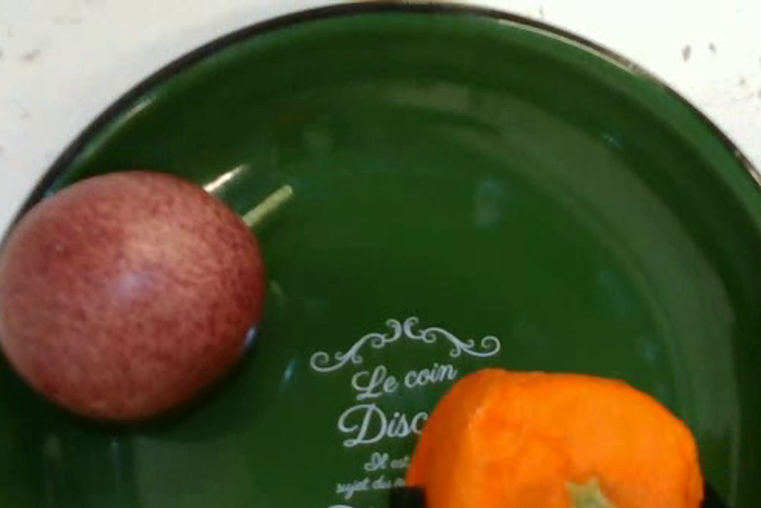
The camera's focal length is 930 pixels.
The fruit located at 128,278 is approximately 6.5 centimetres in width.
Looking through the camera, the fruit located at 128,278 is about 21.7 centimetres away.
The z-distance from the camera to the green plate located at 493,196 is 27.2 centimetres.
